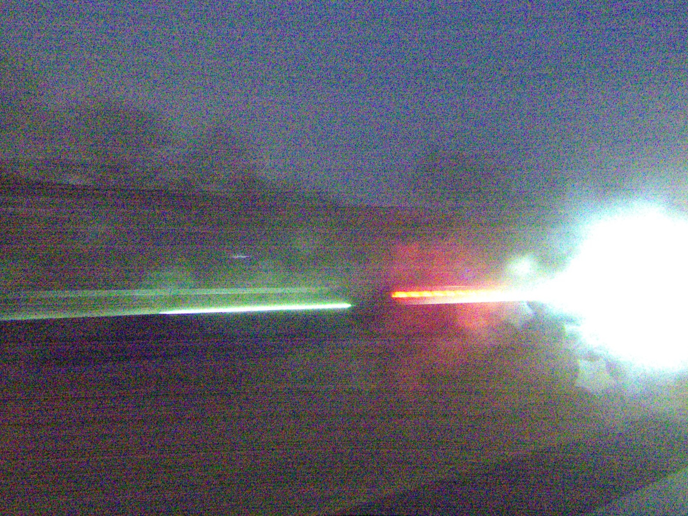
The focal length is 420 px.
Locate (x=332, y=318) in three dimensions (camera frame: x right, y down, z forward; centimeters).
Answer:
(-13, 69, 498)

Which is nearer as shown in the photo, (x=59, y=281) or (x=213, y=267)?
(x=59, y=281)

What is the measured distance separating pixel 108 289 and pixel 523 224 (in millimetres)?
44293

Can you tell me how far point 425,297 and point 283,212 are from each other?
1249 inches

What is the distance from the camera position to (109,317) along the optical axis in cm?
399

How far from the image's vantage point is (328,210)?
1489 inches

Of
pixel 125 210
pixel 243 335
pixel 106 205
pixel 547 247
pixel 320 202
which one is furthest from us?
pixel 547 247

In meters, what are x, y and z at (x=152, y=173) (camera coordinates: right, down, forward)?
(-15.62, -6.68, 35.88)

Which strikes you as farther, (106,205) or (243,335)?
(106,205)

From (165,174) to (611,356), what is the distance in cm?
3753

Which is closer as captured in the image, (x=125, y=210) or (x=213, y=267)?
(x=125, y=210)

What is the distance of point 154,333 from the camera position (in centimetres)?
413

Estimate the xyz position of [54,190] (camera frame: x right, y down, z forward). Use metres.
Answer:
(-19.23, -4.36, 29.77)

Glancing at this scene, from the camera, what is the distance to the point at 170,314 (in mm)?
4165

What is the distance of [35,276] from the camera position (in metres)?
24.2

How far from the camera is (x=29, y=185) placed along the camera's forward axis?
29198mm

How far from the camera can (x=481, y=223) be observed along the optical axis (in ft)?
155

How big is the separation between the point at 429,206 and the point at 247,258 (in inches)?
976

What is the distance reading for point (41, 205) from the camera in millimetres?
29441

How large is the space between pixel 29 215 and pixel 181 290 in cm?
1371

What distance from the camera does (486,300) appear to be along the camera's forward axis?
6.17 metres

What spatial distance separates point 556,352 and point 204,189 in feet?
98.9

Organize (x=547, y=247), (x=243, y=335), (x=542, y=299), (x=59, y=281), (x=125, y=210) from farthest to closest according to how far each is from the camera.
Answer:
(x=547, y=247), (x=125, y=210), (x=59, y=281), (x=542, y=299), (x=243, y=335)
